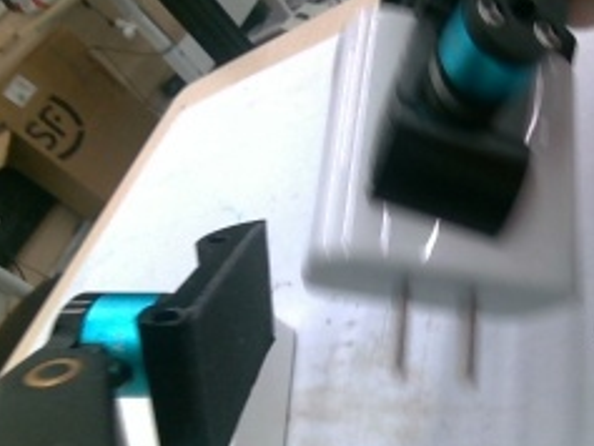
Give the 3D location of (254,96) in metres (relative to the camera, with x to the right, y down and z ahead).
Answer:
(-0.036, -0.115, 0.513)

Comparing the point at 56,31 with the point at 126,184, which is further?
the point at 56,31

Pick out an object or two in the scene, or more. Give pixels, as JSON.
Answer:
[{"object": "white charger", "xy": [442, 271]}]

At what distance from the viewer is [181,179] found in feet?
1.624

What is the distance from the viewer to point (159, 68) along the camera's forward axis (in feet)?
9.545

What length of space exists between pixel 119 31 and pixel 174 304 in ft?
9.734

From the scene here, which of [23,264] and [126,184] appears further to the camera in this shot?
[23,264]

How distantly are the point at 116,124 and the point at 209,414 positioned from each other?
281.6cm

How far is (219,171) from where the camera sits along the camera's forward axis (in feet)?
1.498

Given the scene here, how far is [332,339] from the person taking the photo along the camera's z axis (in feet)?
0.821

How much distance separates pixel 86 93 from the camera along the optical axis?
8.736ft

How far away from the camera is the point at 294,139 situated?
408 mm

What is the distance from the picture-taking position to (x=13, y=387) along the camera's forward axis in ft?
0.227

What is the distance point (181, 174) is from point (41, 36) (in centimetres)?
240.4

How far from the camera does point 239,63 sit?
60.7cm

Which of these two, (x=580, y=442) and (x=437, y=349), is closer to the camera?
(x=580, y=442)

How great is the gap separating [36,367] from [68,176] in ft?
8.813

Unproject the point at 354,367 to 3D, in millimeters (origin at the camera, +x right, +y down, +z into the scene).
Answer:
(25, 62, 231)
